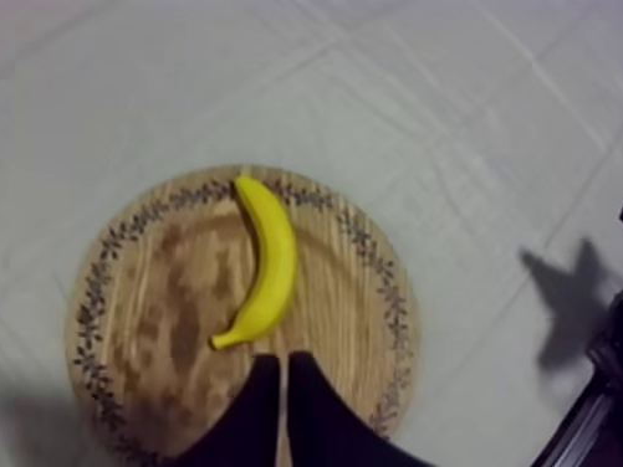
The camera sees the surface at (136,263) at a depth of 42.3 centimetres.
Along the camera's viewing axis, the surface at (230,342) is 40.8 centimetres out.
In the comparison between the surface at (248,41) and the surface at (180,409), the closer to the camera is the surface at (180,409).
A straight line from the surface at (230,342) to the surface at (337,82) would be 30.6 centimetres long.
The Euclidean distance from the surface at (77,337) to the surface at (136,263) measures 8.8 centimetres.
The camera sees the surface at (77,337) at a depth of 39.2 centimetres.
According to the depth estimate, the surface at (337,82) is 52.4 centimetres from the camera.
